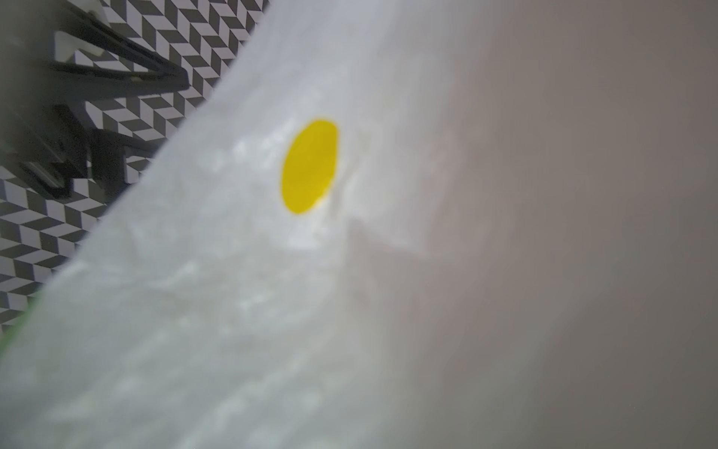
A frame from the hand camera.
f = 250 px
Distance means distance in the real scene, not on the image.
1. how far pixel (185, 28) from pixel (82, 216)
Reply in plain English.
Measured in 3D, the distance from pixel (185, 28) to pixel (82, 216) is 42 centimeters.
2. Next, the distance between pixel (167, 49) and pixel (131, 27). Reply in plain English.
Pixel (167, 49) and pixel (131, 27) are 6 centimeters apart.
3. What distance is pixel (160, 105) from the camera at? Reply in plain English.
Pixel (160, 105) sits 54 centimeters from the camera.
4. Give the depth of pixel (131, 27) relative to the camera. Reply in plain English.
The camera is separated from pixel (131, 27) by 48 centimeters.
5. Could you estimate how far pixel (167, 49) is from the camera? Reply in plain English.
The camera's distance to pixel (167, 49) comes out to 52 centimeters.
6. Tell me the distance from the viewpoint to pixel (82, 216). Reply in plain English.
The range from the camera to pixel (82, 216) is 50 centimeters.
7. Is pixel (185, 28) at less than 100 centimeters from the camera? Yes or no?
yes
